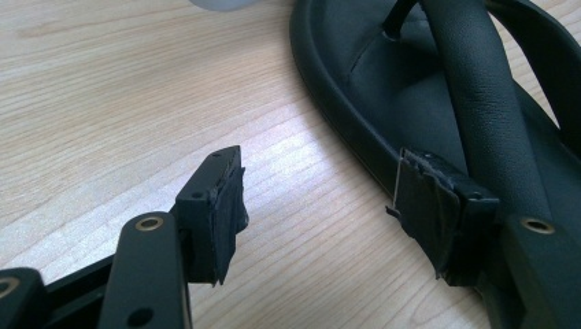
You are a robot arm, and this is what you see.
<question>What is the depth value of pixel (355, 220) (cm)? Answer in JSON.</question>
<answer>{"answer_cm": 15.2}</answer>
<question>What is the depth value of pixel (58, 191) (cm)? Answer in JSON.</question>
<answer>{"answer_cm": 13.0}</answer>
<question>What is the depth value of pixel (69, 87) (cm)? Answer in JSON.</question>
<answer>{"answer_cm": 14.8}</answer>
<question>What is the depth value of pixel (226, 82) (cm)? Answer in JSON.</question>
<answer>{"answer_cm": 16.6}</answer>
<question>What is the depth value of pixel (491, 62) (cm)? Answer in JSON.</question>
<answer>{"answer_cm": 12.6}</answer>
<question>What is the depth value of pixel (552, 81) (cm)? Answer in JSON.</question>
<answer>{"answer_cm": 15.9}</answer>
